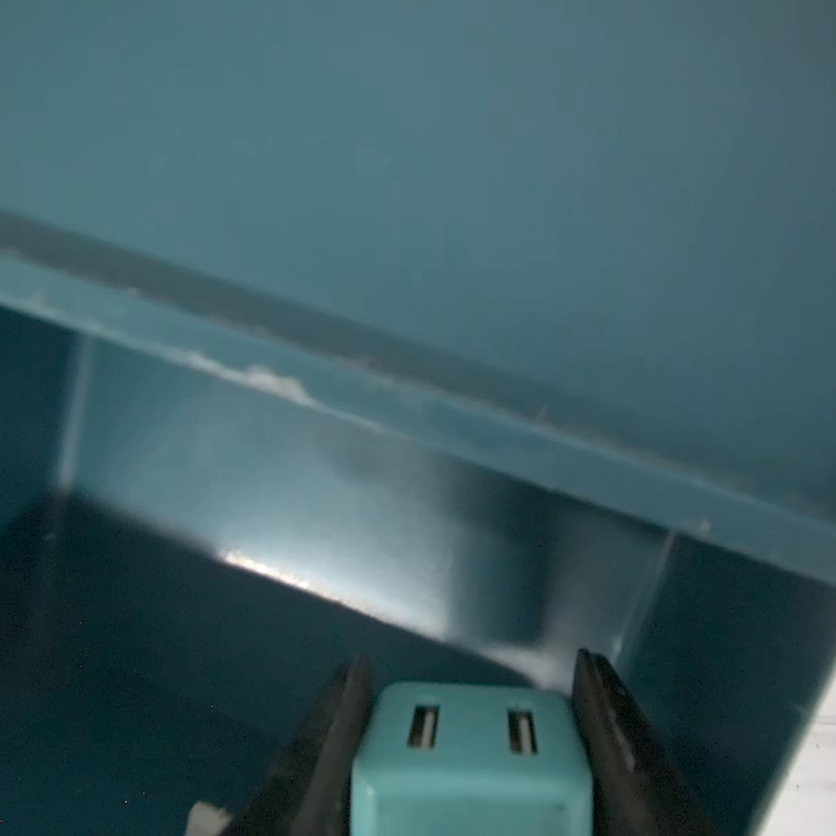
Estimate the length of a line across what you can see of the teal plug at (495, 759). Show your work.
True span ~ 3.5 cm
Opposite edges: (354, 759), (586, 759)
Apparent span = 586 - 354 = 232 px
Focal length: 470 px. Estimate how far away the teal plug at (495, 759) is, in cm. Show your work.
Depth = focal length * true span / apparent span = 470 * 3.5 / 232 = 7.1 cm
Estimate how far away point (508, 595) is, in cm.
13.2
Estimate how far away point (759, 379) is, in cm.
5.4
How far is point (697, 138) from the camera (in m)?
0.054
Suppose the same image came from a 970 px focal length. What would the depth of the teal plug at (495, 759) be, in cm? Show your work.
Depth = focal length * true span / apparent span = 970 * 3.5 / 232 = 14.6 cm
